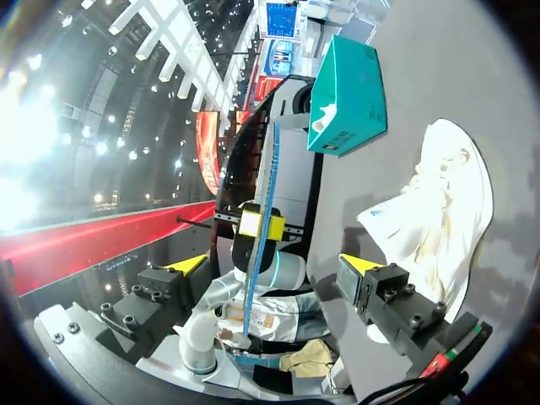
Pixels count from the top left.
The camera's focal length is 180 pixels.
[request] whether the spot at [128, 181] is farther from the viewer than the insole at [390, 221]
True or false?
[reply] true
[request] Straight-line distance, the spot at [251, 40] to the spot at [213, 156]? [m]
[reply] 6.17
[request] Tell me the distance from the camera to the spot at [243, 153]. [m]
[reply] 2.79
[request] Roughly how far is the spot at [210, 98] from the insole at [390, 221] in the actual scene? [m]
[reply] 8.22
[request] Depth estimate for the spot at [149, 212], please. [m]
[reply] 5.03
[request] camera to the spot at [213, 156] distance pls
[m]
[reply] 6.19
